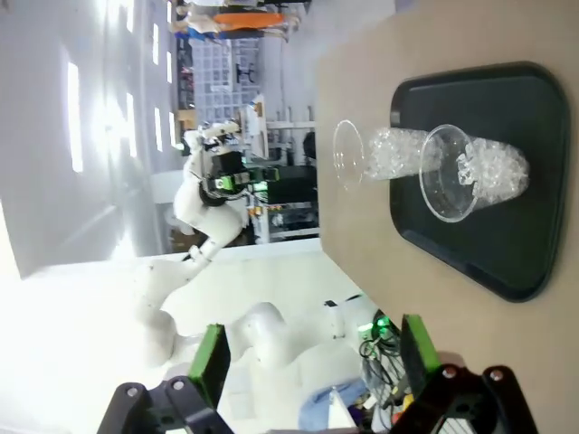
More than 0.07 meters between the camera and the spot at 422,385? yes
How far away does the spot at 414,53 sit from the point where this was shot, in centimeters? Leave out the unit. 50
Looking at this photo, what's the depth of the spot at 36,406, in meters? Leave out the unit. 1.08
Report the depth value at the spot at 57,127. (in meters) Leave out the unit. 2.10
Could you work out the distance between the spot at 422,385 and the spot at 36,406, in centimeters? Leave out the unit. 176
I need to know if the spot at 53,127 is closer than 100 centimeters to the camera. no
